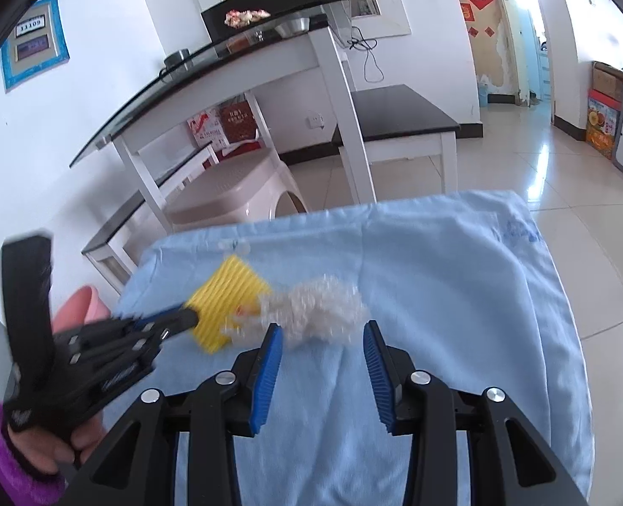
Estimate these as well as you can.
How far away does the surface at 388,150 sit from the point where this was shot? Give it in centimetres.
Approximately 56.1 centimetres.
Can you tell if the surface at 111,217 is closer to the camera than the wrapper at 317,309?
Nope.
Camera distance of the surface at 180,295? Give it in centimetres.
Approximately 27.9 centimetres.
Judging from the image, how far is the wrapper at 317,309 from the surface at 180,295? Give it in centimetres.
Approximately 19.7 centimetres.
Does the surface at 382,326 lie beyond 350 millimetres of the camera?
Nope.
